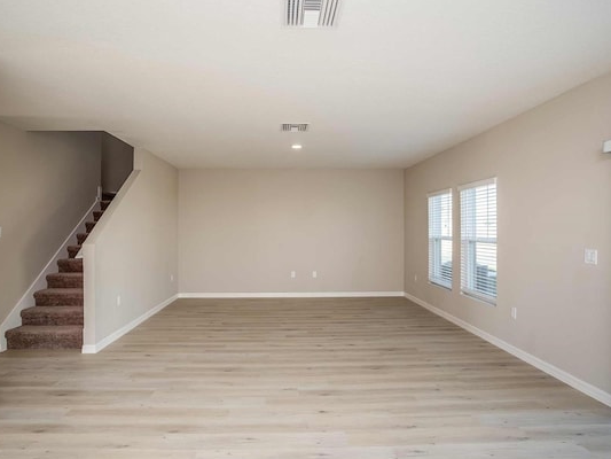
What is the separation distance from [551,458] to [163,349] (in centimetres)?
357

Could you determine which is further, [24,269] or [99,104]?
[24,269]

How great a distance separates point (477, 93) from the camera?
318 centimetres

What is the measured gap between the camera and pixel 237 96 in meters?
3.20

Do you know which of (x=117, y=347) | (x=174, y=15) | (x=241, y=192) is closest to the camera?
(x=174, y=15)

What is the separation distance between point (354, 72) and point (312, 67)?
0.33 meters

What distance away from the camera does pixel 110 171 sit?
729 cm

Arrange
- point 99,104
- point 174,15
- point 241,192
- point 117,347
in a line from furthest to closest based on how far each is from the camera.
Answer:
point 241,192 > point 117,347 > point 99,104 > point 174,15

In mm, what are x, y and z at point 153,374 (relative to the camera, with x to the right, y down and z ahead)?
(-1410, 1338, 3359)

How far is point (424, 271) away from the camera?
6.45 m

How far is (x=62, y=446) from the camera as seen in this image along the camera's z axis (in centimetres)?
223

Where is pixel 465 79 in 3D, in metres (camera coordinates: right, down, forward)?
(1.24, -1.15, 2.87)

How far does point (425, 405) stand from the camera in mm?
2810

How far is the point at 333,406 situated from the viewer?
2.78 metres

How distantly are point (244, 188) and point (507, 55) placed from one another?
535 centimetres

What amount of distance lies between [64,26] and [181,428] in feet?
8.47

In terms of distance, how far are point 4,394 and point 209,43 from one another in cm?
316

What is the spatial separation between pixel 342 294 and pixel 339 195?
1.96m

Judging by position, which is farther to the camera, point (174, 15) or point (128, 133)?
point (128, 133)

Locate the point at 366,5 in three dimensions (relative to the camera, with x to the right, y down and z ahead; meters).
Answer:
(0.31, -1.16, 1.92)

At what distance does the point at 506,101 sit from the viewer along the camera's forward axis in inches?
134

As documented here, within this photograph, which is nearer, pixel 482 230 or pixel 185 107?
pixel 185 107

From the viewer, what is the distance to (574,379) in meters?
3.14
